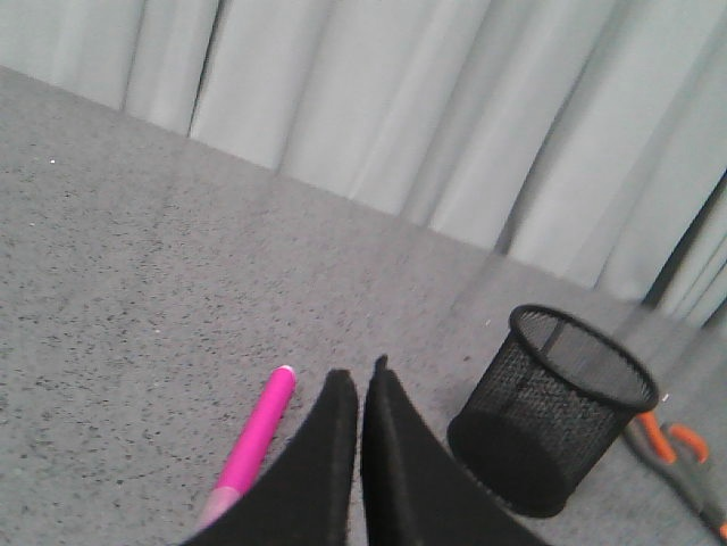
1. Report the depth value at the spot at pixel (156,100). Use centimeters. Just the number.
60.3
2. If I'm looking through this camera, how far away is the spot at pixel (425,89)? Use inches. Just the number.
23.8
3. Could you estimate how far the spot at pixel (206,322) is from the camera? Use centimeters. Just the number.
36.2
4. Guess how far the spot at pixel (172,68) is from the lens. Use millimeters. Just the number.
587
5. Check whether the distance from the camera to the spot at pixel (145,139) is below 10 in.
nope
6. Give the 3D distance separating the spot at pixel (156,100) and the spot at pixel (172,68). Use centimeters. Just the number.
4.0
